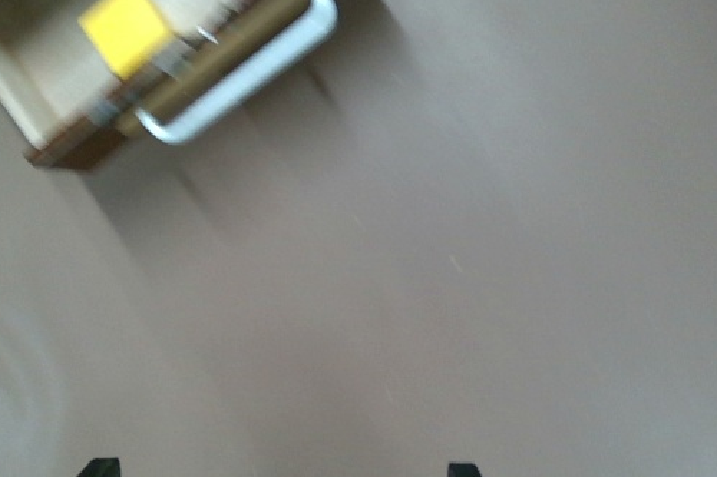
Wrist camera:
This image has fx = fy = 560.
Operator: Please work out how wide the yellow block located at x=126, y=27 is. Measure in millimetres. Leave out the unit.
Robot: 53
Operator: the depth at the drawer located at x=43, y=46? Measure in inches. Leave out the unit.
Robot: 18.2
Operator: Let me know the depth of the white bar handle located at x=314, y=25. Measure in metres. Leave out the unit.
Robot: 0.404
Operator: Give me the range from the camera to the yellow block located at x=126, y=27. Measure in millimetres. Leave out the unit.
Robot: 402
